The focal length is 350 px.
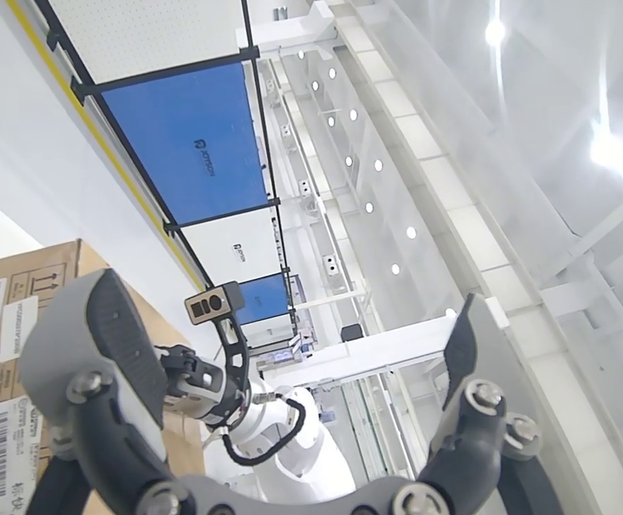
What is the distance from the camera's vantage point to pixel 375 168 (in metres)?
11.074

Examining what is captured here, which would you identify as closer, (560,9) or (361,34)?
(560,9)

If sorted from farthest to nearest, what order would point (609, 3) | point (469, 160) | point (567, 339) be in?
point (469, 160)
point (567, 339)
point (609, 3)

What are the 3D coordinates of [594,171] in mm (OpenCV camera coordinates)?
(5977, -1834, 7396)

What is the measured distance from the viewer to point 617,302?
24.089 ft

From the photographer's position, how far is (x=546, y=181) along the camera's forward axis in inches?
332.01

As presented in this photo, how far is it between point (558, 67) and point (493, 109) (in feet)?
6.002

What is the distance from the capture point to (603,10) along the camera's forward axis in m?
6.320

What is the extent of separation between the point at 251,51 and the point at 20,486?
255.0 cm

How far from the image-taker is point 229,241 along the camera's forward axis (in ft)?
12.509

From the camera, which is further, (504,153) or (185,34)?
(504,153)

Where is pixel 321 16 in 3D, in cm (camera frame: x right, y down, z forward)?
(27.8, -732.3, 1069.6)

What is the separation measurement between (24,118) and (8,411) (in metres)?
1.848

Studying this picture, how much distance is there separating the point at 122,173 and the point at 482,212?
919.5 centimetres

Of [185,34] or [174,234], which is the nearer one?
[185,34]

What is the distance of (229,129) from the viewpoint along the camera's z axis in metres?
2.683

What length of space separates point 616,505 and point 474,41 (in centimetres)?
1119.5

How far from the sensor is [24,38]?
1.620 metres

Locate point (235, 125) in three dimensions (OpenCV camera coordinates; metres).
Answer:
(-0.584, -1.018, 2.679)

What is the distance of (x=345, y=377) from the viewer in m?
8.133

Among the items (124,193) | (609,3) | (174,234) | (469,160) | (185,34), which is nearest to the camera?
(185,34)

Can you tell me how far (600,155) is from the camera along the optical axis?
719.7 cm

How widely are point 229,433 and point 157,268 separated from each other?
2.846 meters
